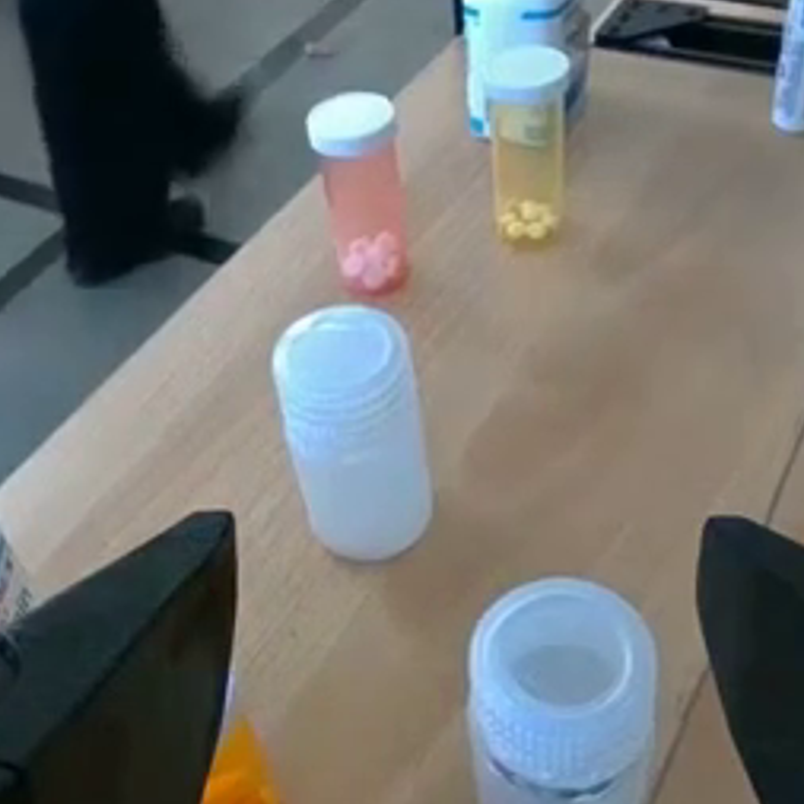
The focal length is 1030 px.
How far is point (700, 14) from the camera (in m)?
0.733
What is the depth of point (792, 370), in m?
0.300
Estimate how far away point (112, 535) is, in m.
0.282
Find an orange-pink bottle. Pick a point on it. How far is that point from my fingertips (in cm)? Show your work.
Where the fingertips would meet: pixel (490, 567), depth ≈ 11.0 cm
Orange-pink bottle: pixel (347, 122), depth ≈ 30.7 cm
Forward = object depth - fingertip depth = 30.7 - 11.0 = 19.7 cm
Right of the fingertips ≈ -2.4 cm
Down from the fingertips ≈ -9.8 cm
Distance = sqrt(forward^2 + right^2 + down^2) = sqrt(19.7^2 + (-2.4)^2 + (-9.8)^2) = 22.1 cm
